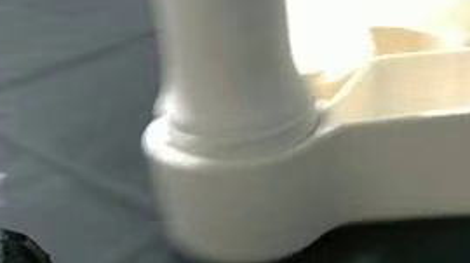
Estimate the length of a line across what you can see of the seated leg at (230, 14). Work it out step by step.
Physical span ≈ 3.8 cm
Endpoints: (157, 31), (284, 3)
Span in pixels = √((284 − 157)² + (31 − 3)²) = 130 px
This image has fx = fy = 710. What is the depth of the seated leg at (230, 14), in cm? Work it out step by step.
Depth = focal length × physical span ÷ span in pixels = 710 × 3.8 ÷ 130 = 20.8 cm
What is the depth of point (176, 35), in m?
0.203
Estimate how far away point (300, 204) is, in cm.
22.1
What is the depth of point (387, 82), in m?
0.251
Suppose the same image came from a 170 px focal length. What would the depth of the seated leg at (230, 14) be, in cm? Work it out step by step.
Depth = focal length × physical span ÷ span in pixels = 170 × 3.8 ÷ 130 = 5.0 cm
